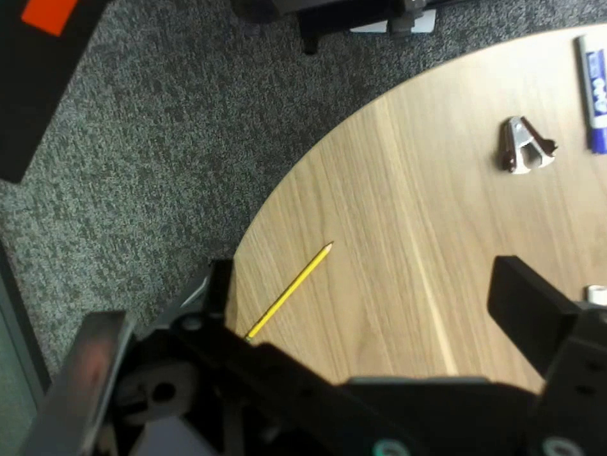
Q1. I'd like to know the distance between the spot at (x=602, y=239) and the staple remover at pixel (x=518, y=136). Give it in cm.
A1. Around 15cm, point to point.

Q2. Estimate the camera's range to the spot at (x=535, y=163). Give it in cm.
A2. Maybe 50cm.

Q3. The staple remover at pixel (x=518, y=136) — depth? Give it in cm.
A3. Approximately 49cm.

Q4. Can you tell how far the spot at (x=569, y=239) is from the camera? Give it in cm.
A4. Somewhere near 52cm.

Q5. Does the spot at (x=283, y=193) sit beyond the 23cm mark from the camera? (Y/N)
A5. Y

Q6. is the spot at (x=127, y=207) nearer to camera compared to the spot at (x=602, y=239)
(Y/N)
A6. N

